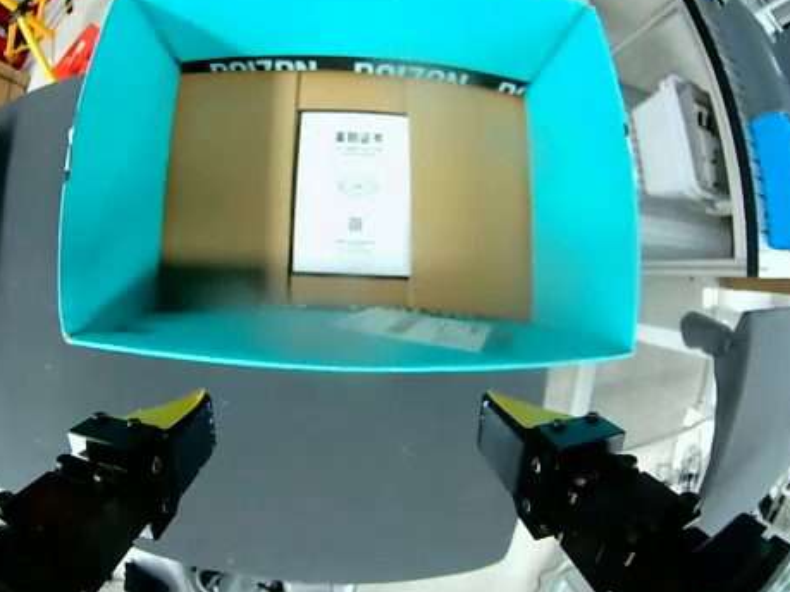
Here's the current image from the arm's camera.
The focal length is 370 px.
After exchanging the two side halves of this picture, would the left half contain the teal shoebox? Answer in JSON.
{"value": "no"}

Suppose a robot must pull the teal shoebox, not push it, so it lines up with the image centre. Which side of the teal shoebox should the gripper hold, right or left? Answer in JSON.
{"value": "right"}

